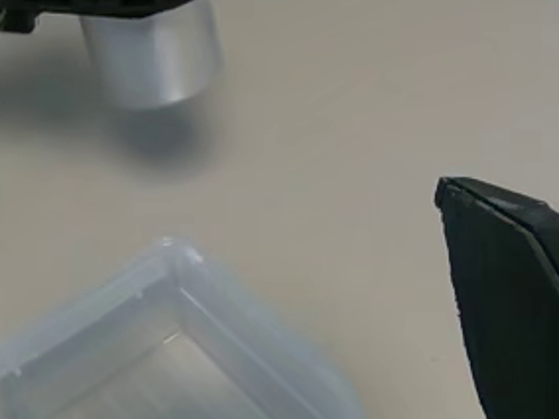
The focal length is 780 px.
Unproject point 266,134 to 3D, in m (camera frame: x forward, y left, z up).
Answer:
(0.439, 0.009, 0.042)

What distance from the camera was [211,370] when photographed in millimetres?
319

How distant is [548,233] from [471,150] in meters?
0.32

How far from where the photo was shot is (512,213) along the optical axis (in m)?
0.11

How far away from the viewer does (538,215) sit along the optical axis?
0.359 ft

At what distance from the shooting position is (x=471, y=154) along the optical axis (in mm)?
416

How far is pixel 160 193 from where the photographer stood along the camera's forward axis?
40.2cm

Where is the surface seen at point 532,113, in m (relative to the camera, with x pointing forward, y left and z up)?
(0.441, -0.134, 0.053)

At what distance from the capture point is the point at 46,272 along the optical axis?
0.36 m

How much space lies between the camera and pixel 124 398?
1.015 feet

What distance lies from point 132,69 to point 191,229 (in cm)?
9.1

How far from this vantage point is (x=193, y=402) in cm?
30.8

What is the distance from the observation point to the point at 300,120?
0.45 meters

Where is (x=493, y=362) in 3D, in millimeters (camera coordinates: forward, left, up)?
(111, -28, -20)
